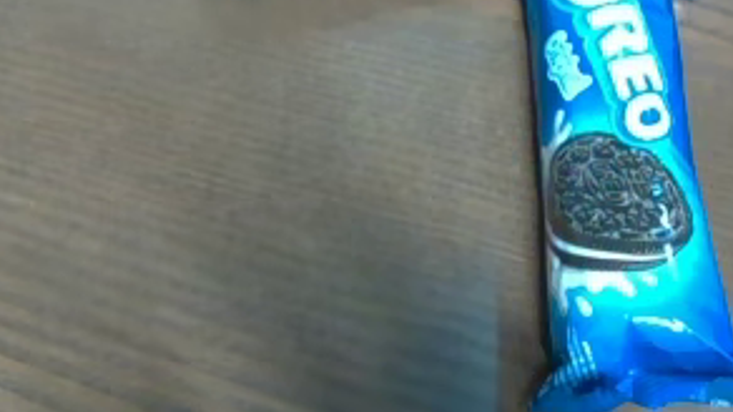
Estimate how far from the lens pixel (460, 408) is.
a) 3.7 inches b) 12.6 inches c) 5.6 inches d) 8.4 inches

d) 8.4 inches

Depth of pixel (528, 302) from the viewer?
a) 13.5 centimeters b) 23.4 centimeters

b) 23.4 centimeters

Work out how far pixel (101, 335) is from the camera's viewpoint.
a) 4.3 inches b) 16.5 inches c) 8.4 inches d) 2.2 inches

c) 8.4 inches

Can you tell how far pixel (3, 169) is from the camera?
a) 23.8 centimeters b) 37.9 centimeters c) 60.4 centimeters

a) 23.8 centimeters

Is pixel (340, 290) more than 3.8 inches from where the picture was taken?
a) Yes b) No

a) Yes

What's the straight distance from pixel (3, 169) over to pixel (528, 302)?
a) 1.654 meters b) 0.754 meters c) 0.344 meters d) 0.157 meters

d) 0.157 meters

